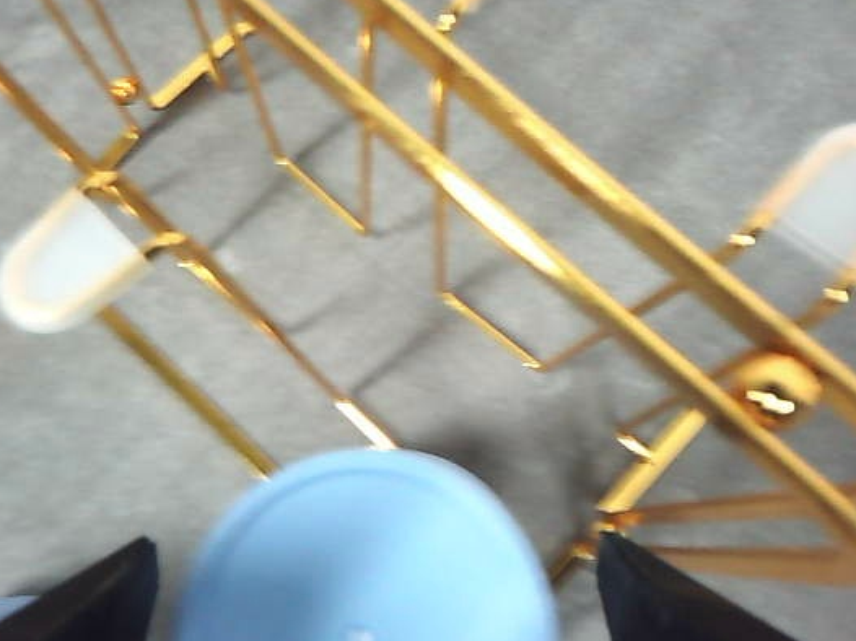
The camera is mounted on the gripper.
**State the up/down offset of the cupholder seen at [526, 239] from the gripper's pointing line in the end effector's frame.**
up: 5.5 centimeters

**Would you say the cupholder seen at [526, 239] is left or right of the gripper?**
right

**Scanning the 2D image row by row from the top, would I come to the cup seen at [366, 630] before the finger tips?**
no

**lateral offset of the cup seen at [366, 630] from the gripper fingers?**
left: 0.3 centimeters

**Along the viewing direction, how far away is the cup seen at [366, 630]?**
12.7 centimeters

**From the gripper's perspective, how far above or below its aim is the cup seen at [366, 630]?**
down: 1.4 centimeters

